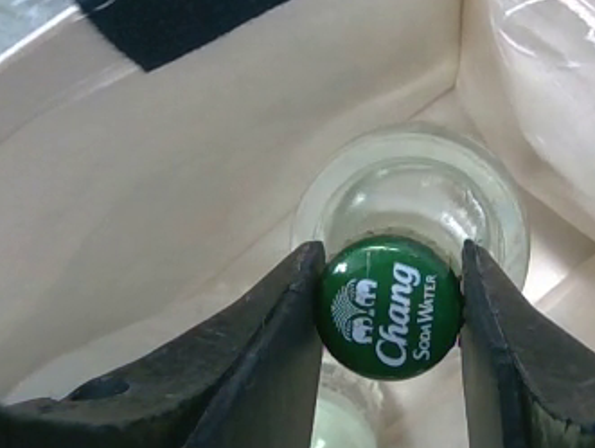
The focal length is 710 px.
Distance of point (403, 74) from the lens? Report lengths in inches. 10.9 in
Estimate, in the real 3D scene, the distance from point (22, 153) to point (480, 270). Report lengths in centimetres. 10.9 cm
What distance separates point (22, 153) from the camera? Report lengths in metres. 0.174 m
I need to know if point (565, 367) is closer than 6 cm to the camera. No
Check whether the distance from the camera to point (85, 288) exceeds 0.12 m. Yes
